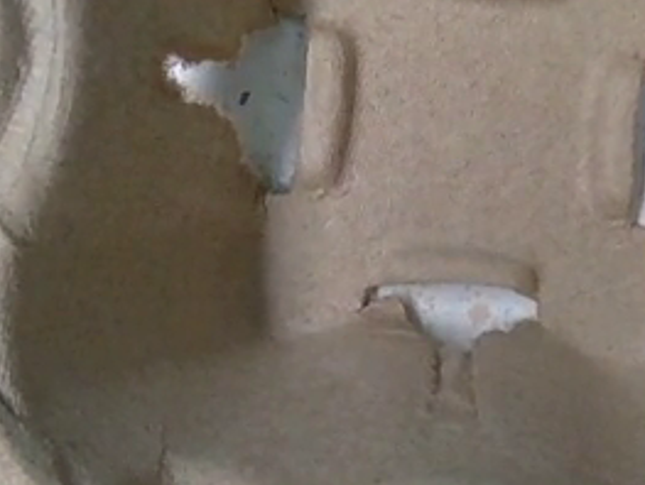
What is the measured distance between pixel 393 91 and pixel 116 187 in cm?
4.4

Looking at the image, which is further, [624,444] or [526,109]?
[526,109]

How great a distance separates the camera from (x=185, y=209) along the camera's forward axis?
0.104 meters

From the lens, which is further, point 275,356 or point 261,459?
point 275,356

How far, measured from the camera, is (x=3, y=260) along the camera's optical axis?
8.4 centimetres

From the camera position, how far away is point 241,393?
0.105 m

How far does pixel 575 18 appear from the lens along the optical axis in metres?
0.120

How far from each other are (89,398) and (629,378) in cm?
6.6

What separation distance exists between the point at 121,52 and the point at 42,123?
11 mm

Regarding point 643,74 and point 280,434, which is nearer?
point 280,434

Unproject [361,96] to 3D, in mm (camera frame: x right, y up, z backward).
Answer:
(5, 18, -123)

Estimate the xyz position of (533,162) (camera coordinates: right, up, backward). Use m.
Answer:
(0.027, 0.010, -0.121)

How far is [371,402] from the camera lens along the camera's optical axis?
10.3 centimetres

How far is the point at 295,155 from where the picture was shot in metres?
0.124

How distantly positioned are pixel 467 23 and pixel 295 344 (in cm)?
4.6

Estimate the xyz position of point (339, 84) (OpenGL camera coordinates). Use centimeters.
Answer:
(0.2, 2.0, -12.4)

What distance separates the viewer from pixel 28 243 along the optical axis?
8.5 cm

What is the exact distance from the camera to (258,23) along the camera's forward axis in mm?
115

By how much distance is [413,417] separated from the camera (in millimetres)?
99
